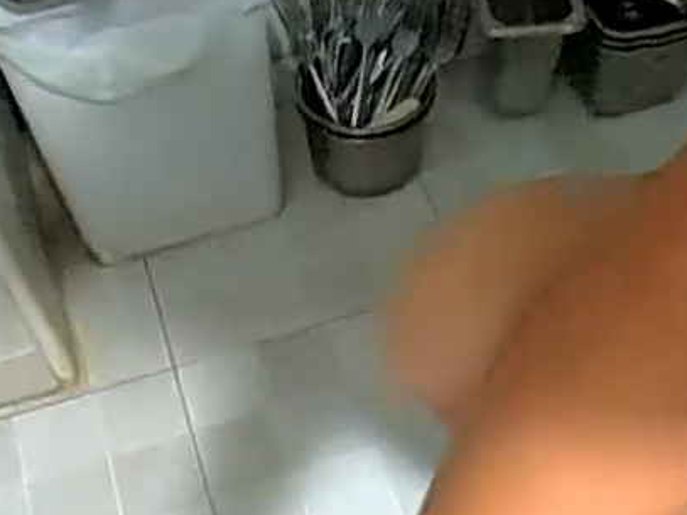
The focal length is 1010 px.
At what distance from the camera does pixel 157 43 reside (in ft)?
2.702

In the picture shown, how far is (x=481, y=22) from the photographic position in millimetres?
1020

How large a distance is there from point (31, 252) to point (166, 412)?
18.8 cm

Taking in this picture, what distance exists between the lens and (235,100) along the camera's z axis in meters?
0.910

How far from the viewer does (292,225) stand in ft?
3.429

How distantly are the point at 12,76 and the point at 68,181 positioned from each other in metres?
0.129

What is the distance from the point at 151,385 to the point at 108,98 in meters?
0.263

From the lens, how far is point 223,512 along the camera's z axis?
83.1 centimetres

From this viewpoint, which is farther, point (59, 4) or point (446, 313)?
point (446, 313)

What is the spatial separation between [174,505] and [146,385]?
0.427 ft

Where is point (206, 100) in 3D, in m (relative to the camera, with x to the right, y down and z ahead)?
(-0.117, -0.133, 0.882)

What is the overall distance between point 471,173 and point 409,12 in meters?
0.184

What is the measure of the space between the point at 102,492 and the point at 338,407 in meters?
0.217

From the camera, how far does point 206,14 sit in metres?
0.845

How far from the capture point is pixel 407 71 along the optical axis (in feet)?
3.453

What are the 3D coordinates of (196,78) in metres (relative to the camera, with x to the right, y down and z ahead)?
(-0.121, -0.147, 0.854)

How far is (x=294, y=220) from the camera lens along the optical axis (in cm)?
104.4

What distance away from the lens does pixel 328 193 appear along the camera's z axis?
1.050 metres

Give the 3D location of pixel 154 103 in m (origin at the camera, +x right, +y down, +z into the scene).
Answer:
(-0.158, -0.127, 0.863)
